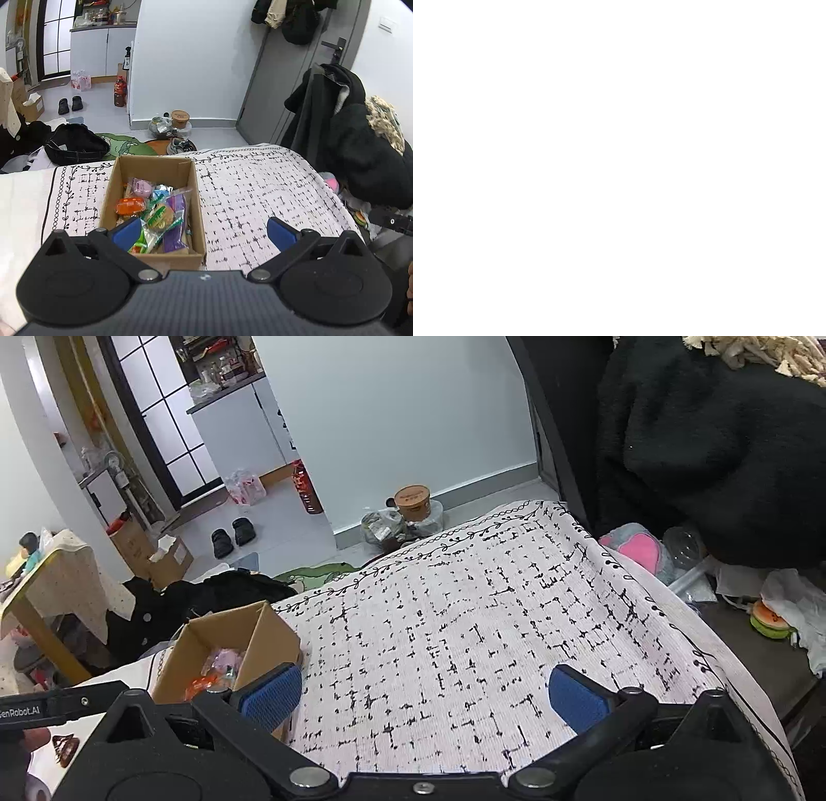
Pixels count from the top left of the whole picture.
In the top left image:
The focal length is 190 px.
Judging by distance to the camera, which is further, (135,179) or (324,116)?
(324,116)

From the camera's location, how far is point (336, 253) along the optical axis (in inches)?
2.43

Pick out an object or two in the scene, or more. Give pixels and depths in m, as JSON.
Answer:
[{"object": "open brown cardboard box", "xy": [152, 168], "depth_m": 0.385}]

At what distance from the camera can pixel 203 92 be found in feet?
4.687

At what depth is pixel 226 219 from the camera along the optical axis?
1.355ft

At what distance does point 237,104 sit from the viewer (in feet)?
5.260

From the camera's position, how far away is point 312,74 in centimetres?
53.8

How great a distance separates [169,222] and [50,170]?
0.375 meters

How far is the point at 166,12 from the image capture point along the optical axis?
90.1cm

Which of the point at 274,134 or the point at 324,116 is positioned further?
the point at 274,134

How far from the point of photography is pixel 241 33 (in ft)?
3.745

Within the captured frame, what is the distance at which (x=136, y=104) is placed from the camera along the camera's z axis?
1317 millimetres

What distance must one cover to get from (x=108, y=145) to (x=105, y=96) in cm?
101.5

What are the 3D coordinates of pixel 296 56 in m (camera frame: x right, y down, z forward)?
(0.609, -0.768, 0.997)

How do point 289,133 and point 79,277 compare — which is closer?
point 79,277

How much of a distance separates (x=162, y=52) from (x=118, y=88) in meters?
0.613

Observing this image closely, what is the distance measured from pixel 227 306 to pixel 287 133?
892 millimetres

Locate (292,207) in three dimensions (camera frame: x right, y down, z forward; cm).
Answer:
(22.8, 9.3, 45.7)
